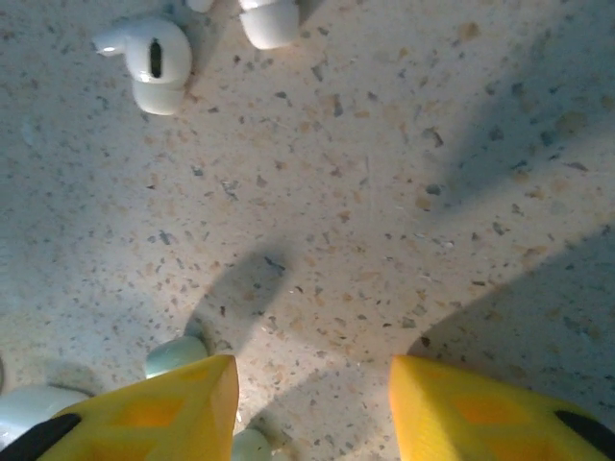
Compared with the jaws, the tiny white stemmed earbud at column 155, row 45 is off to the left.
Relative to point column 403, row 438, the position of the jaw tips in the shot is higher.
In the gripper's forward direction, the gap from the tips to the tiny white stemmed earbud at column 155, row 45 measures 27 mm.
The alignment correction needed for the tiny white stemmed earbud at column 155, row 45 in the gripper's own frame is 36 mm to the left and 73 mm up.
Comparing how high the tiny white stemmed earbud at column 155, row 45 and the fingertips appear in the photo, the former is higher.
